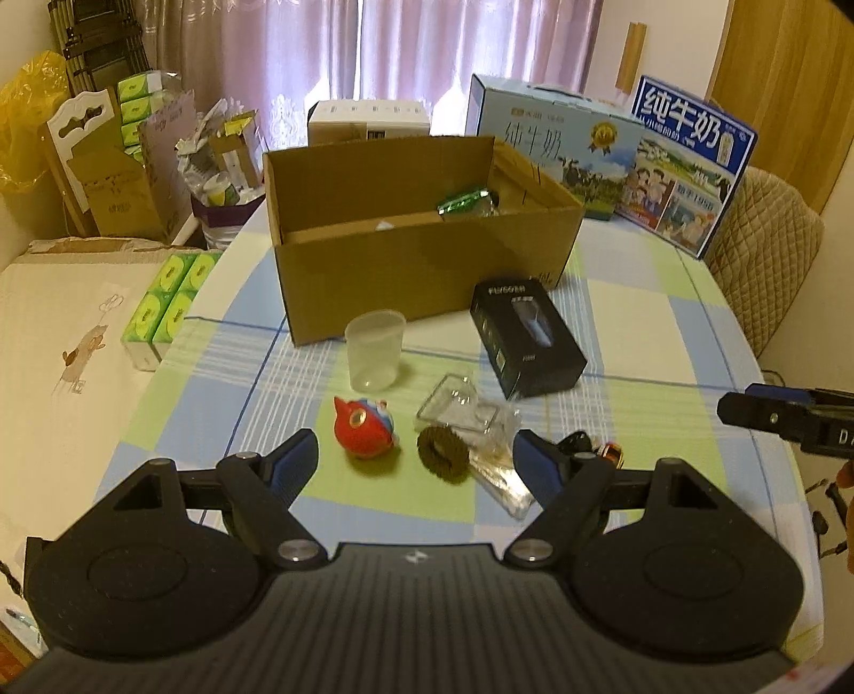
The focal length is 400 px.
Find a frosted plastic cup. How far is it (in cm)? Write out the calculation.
Pixel: (373, 350)
Opposite edges: (373, 311), (381, 390)
Size in pixels = √((381 − 373)² + (390 − 311)²) = 79 px
True size ≈ 7.4 cm
Distance = focal length × true size / size in pixels = 400 × 7.4 / 79 = 37.5 cm
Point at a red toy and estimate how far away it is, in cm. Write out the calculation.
Pixel: (364, 430)
Opposite edges: (333, 428), (393, 428)
Size in pixels = 393 − 333 = 60 px
True size ≈ 4.6 cm
Distance = focal length × true size / size in pixels = 400 × 4.6 / 60 = 30.7 cm
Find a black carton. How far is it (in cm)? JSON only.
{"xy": [526, 338], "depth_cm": 37.5}
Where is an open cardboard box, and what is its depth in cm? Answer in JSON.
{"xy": [421, 251], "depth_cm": 36.5}
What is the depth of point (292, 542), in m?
0.063
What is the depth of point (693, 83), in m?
0.522
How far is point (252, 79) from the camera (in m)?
1.173
